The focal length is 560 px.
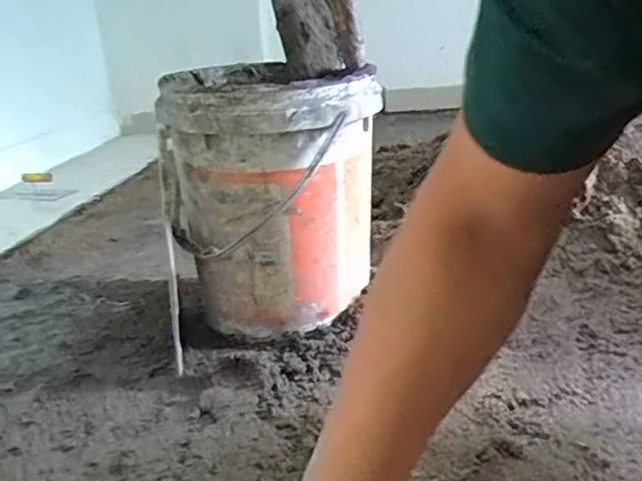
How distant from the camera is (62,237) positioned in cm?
137.7

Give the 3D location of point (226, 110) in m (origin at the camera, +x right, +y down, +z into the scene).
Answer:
(-0.113, -0.155, 0.667)

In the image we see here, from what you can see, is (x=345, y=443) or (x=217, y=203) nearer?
(x=345, y=443)

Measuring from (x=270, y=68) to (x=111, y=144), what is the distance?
1887 millimetres

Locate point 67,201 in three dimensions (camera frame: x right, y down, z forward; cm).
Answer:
(-74.3, -11.6, 164.6)

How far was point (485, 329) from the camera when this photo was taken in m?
0.35

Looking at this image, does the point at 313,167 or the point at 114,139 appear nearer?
the point at 313,167

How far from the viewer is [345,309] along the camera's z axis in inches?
32.36

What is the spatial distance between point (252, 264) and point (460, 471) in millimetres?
369

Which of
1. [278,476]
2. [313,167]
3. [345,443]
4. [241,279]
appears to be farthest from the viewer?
[241,279]

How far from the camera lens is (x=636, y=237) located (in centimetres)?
94.4

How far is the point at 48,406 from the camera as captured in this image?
71.9 centimetres

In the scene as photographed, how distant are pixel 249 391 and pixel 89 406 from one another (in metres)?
0.21

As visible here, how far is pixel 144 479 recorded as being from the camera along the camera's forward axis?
1.927ft

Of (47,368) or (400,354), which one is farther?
(47,368)

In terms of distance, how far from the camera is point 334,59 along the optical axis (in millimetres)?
718

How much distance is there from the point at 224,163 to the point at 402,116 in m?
1.79

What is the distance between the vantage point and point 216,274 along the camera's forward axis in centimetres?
78.8

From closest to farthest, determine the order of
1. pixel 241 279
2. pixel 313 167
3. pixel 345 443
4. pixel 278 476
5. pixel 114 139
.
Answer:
1. pixel 345 443
2. pixel 278 476
3. pixel 313 167
4. pixel 241 279
5. pixel 114 139

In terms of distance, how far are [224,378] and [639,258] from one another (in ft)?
2.26

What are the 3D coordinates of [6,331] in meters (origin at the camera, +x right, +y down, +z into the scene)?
(-0.520, 0.150, 0.929)

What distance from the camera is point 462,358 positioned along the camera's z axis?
0.35m

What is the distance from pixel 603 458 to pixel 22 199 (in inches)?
65.32
